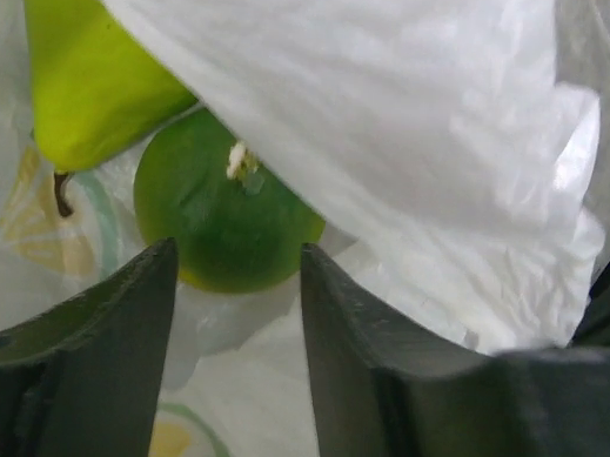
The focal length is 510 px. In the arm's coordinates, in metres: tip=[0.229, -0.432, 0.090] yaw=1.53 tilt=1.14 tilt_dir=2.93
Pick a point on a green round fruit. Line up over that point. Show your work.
Green round fruit: at (226, 202)
Where the gripper would land: (210, 259)
Gap right in the image ~ 0.003 m
Gap up in the image ~ 0.019 m
Image right, in the arm's axes = (cos(yaw), sin(yaw)) = (cos(1.53), sin(1.53)) = (0.041, 0.999)
Image up, in the arm's axes = (-sin(yaw), cos(yaw)) = (-0.999, 0.041)
Move = gap right * image right + gap up * image up = 0.003 * (0.041, 0.999) + 0.019 * (-0.999, 0.041) = (-0.019, 0.004) m
Target = tip + move = (0.229, -0.432) + (-0.019, 0.004) = (0.210, -0.428) m
Distance to move = sqrt((-0.019)**2 + 0.004**2) = 0.019 m
Already lined up (within 0.02 m)? 0.019 < 0.02, so yes
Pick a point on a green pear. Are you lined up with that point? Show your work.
Green pear: at (91, 72)
Where the gripper would land: (210, 259)
Gap right in the image ~ -0.045 m
Gap up in the image ~ 0.065 m
Image right, in the arm's axes = (cos(yaw), sin(yaw)) = (cos(1.53), sin(1.53)) = (0.041, 0.999)
Image up, in the arm's axes = (-sin(yaw), cos(yaw)) = (-0.999, 0.041)
Move = gap right * image right + gap up * image up = -0.045 * (0.041, 0.999) + 0.065 * (-0.999, 0.041) = (-0.067, -0.042) m
Target = tip + move = (0.229, -0.432) + (-0.067, -0.042) = (0.162, -0.474) m
Distance to move = sqrt((-0.067)**2 + (-0.042)**2) = 0.079 m
Lined up (within 0.02 m)? 0.079 >= 0.02, so no
